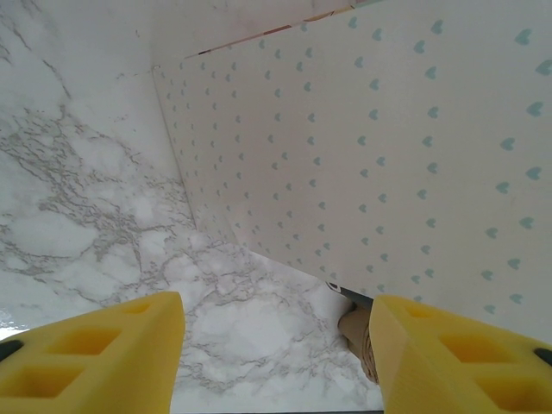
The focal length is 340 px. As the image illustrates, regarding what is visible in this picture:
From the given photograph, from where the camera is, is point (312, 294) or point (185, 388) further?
point (312, 294)

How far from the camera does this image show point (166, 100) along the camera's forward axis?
0.204 m

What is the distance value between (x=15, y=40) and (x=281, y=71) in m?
0.138

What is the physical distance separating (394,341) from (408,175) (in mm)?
45

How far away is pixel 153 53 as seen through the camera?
20.3 centimetres

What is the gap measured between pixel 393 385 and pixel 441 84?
0.235 feet

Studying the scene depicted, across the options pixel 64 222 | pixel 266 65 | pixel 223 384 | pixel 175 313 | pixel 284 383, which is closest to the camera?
pixel 175 313

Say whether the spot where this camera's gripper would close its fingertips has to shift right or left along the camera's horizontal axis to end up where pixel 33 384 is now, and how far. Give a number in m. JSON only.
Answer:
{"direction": "left", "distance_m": 0.044}

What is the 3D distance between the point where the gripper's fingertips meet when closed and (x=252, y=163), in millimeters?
67

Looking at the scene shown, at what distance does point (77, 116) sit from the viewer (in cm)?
17.8

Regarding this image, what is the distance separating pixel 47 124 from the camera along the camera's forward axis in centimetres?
17.0

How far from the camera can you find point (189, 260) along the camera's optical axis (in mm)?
240

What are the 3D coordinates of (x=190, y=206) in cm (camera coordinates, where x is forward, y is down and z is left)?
(23.2, 0.0, 5.8)

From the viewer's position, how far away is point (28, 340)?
0.214ft

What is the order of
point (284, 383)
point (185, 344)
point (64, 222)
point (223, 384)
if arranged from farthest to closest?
1. point (284, 383)
2. point (223, 384)
3. point (185, 344)
4. point (64, 222)

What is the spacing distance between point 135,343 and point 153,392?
0.018 meters

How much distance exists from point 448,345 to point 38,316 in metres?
0.197

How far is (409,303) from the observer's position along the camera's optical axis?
0.276ft

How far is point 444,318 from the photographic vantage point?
0.075 meters

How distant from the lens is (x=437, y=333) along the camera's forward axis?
0.228 feet

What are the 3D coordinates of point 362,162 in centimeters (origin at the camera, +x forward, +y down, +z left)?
(10.3, -1.3, -2.7)

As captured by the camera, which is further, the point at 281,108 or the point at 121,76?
the point at 121,76

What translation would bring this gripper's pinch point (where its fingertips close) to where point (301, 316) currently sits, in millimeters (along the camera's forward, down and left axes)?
(245, 82, -26)

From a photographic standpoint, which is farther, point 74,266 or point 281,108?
point 74,266

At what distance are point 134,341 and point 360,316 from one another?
0.344 meters

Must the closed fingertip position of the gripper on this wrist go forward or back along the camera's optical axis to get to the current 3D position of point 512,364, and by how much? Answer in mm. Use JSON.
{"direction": "back", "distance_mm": 36}

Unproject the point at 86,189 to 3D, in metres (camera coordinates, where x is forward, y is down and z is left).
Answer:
(0.186, -0.009, 0.105)
